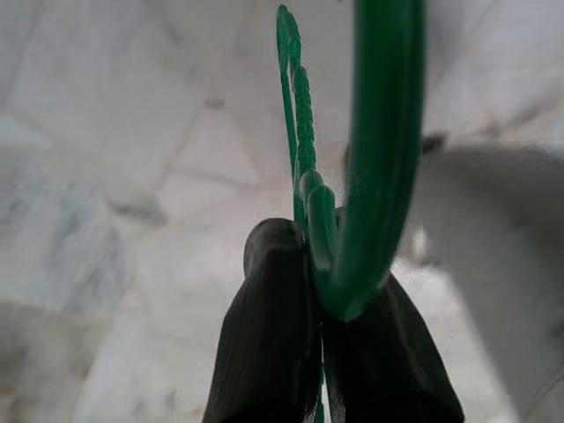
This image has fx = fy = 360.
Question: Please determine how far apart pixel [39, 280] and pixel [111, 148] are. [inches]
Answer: 14.0 in

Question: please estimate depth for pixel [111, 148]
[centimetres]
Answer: 64.7 cm

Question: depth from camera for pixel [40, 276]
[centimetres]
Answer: 75.7 cm

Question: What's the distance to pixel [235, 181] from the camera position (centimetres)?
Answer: 64.0 cm

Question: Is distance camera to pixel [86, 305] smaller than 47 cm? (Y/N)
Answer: N

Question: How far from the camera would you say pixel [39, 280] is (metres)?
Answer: 0.761 m

